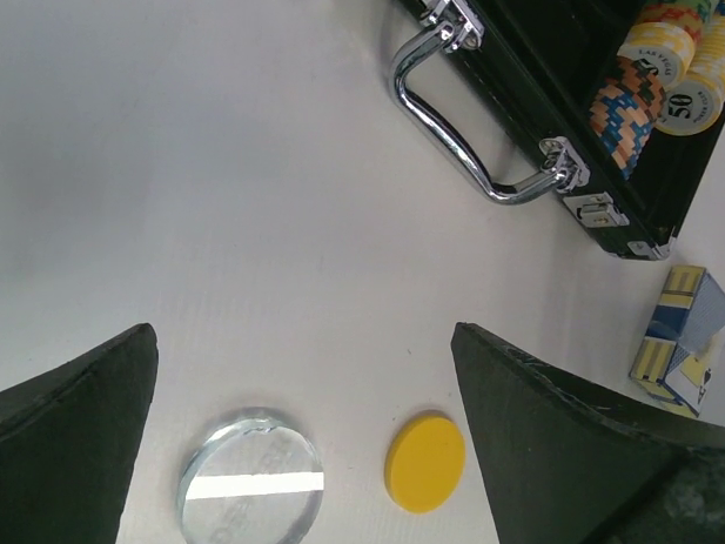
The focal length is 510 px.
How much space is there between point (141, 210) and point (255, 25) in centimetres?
8.6

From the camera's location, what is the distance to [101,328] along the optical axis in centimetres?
17.1

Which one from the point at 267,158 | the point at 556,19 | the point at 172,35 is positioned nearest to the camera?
the point at 172,35

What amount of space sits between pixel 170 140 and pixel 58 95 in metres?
0.039

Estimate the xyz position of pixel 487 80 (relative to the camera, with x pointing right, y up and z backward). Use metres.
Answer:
(0.057, 0.089, -0.240)

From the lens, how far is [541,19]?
27.0 cm

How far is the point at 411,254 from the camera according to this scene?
250 mm

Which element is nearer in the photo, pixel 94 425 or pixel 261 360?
pixel 94 425

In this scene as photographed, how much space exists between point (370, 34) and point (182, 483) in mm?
206

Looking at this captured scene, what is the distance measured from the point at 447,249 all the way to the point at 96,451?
196mm

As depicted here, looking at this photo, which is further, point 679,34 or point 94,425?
point 679,34

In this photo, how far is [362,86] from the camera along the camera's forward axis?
0.740 ft

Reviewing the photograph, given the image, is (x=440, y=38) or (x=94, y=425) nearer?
(x=94, y=425)

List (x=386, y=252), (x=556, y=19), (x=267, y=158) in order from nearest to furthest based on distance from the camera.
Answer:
1. (x=267, y=158)
2. (x=386, y=252)
3. (x=556, y=19)

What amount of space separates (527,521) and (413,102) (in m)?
0.182

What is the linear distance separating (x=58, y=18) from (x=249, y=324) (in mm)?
128

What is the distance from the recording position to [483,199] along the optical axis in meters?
0.275

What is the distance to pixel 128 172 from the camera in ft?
0.564

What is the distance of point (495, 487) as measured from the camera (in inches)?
4.76

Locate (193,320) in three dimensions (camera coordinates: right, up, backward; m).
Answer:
(-0.066, -0.019, -0.190)

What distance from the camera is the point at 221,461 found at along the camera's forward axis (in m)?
0.198

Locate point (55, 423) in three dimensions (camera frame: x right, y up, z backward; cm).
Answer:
(-5.5, -2.7, -8.4)

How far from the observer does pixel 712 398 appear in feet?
1.465
